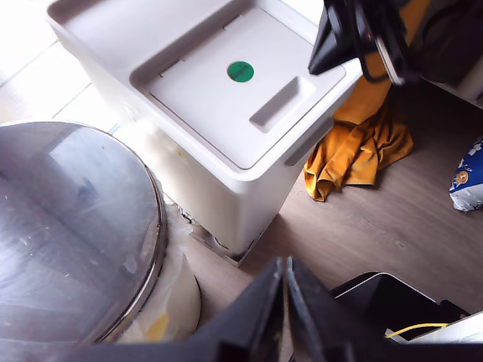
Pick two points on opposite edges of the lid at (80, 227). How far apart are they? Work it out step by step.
Physical span ≈ 24.6 cm
Opposite edges: (80, 125), (80, 342)
Span in pixels = 342 - 125 = 217 px
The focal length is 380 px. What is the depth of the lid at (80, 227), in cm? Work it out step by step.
Distance = focal length * physical span / span in pixels = 380 * 24.6 / 217 = 43.1 cm
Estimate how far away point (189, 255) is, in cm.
107.7
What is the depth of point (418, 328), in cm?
89.7
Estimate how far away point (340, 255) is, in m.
1.123
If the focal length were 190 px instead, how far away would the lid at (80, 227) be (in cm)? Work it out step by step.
Distance = focal length * physical span / span in pixels = 190 * 24.6 / 217 = 21.5 cm
